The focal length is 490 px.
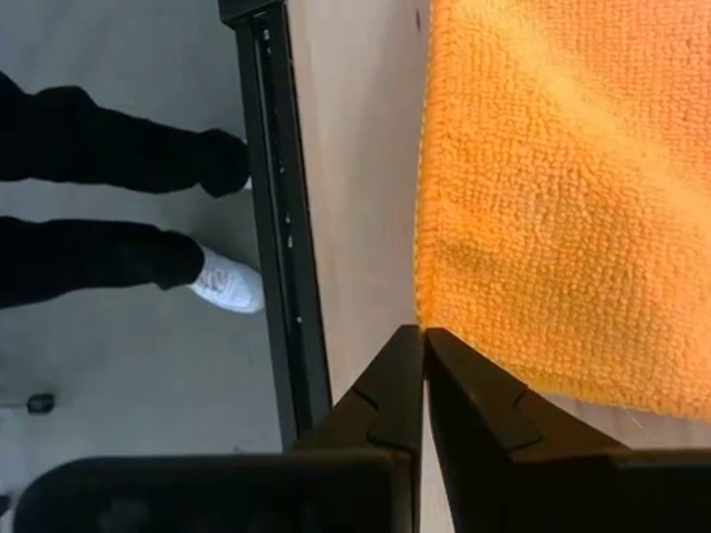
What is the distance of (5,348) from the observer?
5.053ft

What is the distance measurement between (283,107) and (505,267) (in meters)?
0.089

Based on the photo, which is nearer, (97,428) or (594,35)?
(594,35)

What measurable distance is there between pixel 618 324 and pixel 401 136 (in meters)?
0.079

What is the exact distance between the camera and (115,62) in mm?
1340

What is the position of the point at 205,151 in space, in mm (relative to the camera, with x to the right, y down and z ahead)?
(-292, -226, 984)

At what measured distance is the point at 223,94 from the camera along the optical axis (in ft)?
3.936

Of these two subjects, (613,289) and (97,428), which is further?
(97,428)

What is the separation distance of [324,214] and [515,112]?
65mm

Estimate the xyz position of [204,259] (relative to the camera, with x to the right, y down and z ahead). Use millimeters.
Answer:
(-315, -14, 1054)

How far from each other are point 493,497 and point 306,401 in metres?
0.105

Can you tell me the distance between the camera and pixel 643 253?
111mm

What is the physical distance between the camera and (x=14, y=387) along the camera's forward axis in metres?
1.521

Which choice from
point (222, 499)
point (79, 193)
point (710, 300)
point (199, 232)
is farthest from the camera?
point (79, 193)

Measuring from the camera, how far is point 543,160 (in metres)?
0.121

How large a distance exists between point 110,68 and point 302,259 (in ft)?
4.744

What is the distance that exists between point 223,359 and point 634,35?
46.31 inches

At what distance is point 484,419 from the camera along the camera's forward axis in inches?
2.56

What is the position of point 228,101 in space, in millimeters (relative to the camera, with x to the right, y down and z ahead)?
(-302, -395, 1195)

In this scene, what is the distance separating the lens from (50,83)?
144.7cm

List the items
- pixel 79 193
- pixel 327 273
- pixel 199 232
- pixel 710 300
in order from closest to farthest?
pixel 710 300
pixel 327 273
pixel 199 232
pixel 79 193

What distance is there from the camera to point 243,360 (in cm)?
117.0

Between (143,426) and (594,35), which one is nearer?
(594,35)
